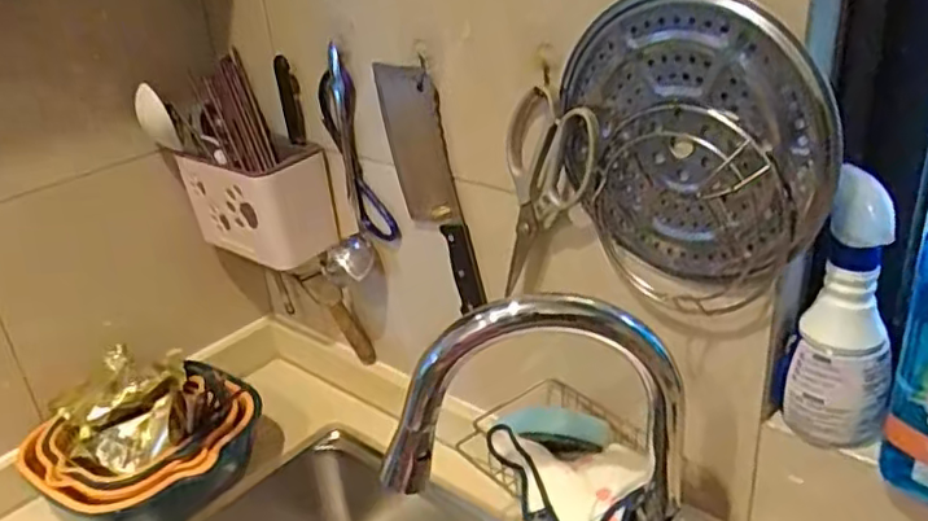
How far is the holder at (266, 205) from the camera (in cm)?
92.3
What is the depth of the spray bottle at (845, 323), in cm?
56.6
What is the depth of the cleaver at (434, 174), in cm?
79.7
